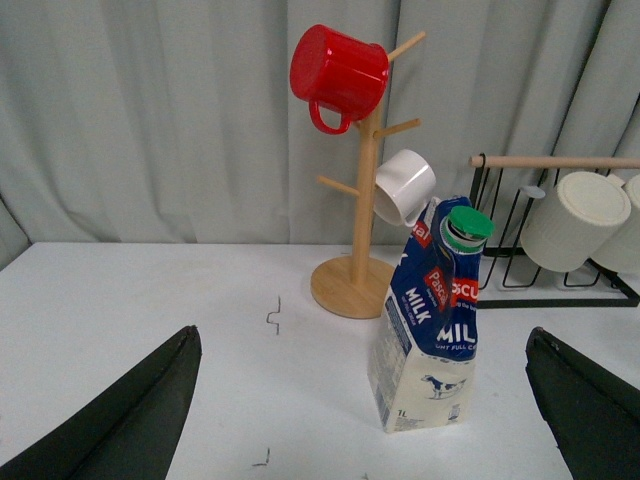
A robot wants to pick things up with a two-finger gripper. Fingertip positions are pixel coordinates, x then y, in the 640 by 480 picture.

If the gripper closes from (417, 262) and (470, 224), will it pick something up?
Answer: Yes

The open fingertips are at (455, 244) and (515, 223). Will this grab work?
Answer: No

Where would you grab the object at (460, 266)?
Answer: [[416, 210], [485, 266]]

